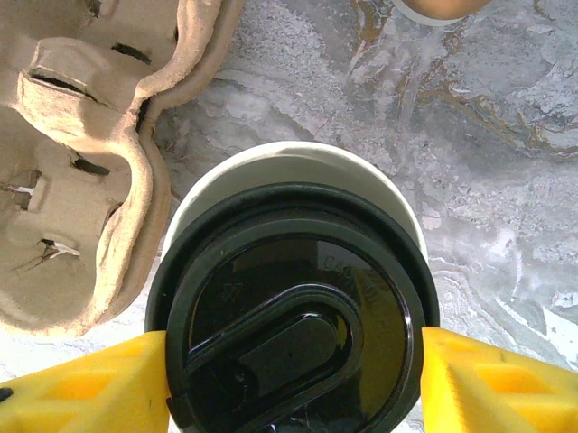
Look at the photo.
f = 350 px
Query: Quick one: is the lid closer to the lens than the brown pulp cup tray at <93, 68>, or farther?
Result: closer
Query: Toward which side of the frame must the brown pulp cup tray at <93, 68> be moved to get to the lid? Say left or right.
Result: right
Query: In the wrist camera image, which vertical direction is the brown pulp cup tray at <93, 68> from the lid? Reply with down or up.
Result: up
